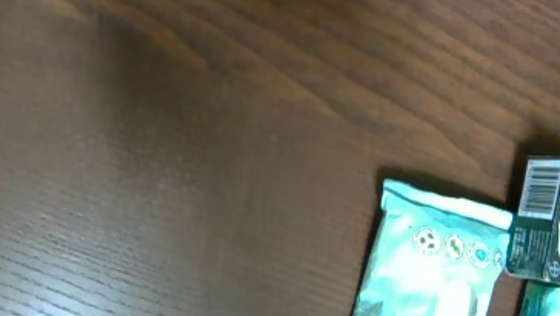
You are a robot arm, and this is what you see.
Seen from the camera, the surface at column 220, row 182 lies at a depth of 25.5 cm.
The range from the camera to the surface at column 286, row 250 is 26.4 cm.
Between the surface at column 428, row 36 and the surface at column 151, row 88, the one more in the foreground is the surface at column 151, row 88.
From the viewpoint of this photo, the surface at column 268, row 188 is 26.2 cm away.
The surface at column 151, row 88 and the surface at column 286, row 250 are 10.9 cm apart.
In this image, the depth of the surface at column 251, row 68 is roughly 26.0 cm.
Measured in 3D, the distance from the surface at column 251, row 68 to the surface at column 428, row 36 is 9.9 cm.
